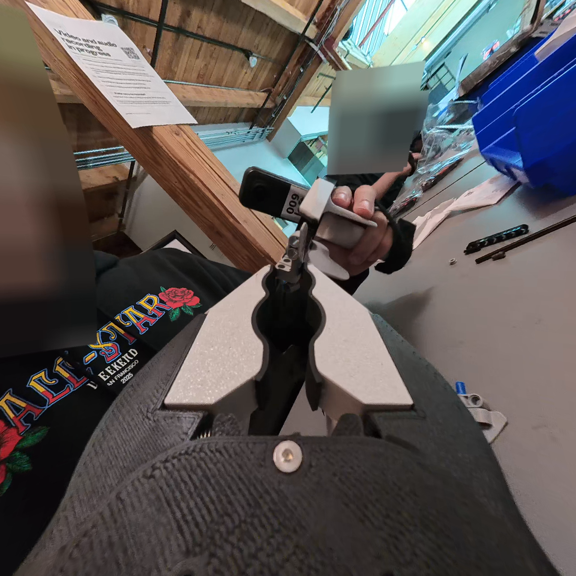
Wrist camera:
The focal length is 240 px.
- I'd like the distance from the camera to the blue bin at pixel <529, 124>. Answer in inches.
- The depth is 8.4 in.
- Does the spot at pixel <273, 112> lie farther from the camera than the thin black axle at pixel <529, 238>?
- yes
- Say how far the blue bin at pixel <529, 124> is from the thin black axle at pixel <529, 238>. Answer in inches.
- ~3.9 in
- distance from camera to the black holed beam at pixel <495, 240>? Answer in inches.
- That's 10.2 in.
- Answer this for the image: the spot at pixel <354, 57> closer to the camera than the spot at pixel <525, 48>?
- no
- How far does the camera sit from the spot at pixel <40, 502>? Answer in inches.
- The spot at pixel <40, 502> sits about 7.6 in away.
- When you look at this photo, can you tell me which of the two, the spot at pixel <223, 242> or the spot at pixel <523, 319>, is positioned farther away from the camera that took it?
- The spot at pixel <223, 242> is deeper.
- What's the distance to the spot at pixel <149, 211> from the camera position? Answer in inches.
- About 149.1 in.
